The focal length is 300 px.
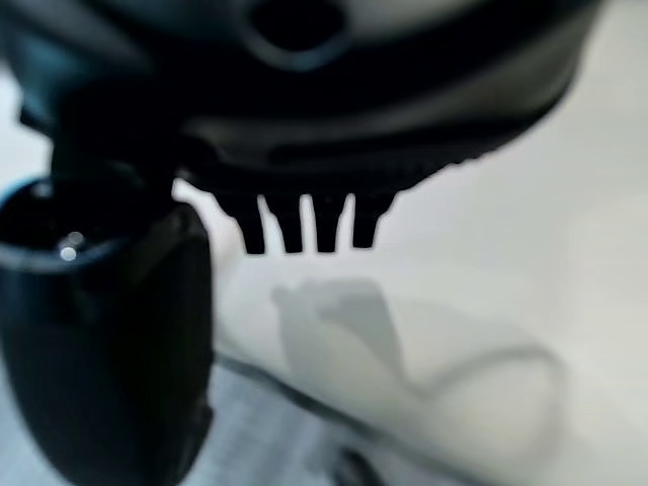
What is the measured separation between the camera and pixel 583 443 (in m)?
0.16

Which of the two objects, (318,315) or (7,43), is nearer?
(7,43)

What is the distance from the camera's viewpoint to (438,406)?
194 millimetres

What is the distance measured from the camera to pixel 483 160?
0.25 meters

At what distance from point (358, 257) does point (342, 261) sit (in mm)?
14

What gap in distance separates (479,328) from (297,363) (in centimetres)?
13.6

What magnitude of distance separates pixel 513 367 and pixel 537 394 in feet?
0.06

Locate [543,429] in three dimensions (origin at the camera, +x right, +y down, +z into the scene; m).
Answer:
(0.122, 0.098, 0.169)

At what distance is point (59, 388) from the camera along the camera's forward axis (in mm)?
66

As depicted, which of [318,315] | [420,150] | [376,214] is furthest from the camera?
[318,315]

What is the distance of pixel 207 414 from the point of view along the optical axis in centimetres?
9.3

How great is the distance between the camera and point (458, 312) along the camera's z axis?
0.21m

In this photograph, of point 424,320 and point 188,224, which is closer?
point 188,224

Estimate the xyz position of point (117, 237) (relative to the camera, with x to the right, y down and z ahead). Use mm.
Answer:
(-43, -3, 65)

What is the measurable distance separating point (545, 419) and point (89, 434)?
8.23 inches

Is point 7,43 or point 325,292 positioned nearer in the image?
point 7,43

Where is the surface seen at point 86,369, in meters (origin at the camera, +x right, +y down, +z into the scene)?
(-0.050, 0.024, 0.064)

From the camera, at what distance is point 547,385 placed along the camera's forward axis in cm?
17.4

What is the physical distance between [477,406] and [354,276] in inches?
4.55

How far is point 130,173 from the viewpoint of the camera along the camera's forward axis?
0.07m

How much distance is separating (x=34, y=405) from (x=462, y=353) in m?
0.20

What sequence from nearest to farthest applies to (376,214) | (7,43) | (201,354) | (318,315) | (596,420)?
(7,43)
(201,354)
(376,214)
(596,420)
(318,315)

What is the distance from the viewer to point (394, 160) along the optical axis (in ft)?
0.21
